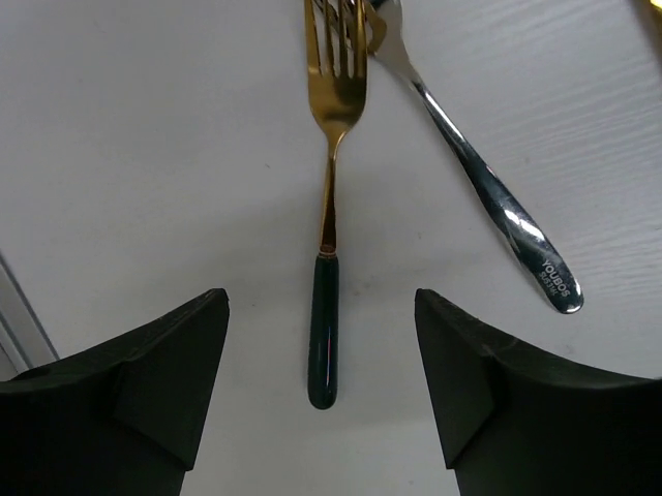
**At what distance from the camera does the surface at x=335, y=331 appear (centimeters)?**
Around 19.5 cm.

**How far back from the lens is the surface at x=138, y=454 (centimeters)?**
Around 8.5 cm.

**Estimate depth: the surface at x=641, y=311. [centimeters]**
Around 16.4 cm.

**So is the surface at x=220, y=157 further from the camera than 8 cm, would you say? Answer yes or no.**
Yes.

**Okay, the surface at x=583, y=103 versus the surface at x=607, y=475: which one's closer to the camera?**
The surface at x=607, y=475.

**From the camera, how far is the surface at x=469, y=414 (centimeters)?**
Around 9.2 cm.

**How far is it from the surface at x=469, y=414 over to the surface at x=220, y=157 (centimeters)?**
Around 14.8 cm.

